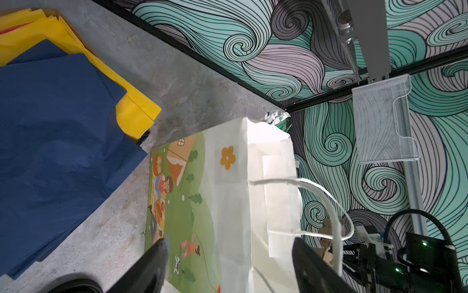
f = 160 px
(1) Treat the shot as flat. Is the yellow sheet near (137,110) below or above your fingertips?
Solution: Above.
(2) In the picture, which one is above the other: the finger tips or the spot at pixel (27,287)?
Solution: The finger tips.
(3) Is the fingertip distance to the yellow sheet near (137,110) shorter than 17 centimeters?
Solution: No.
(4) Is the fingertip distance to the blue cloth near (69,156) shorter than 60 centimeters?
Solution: Yes.
